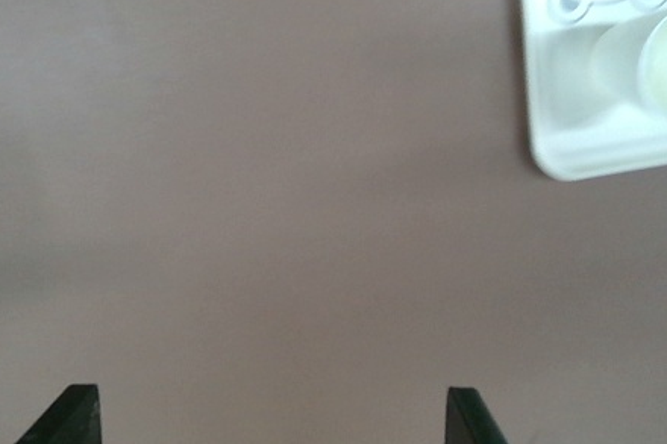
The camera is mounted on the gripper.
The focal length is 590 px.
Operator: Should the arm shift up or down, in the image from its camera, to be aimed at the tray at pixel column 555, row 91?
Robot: up
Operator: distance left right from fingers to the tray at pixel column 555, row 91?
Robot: right: 19.8 centimetres
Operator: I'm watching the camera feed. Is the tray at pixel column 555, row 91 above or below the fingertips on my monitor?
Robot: above
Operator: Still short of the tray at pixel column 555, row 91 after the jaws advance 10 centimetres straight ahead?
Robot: yes
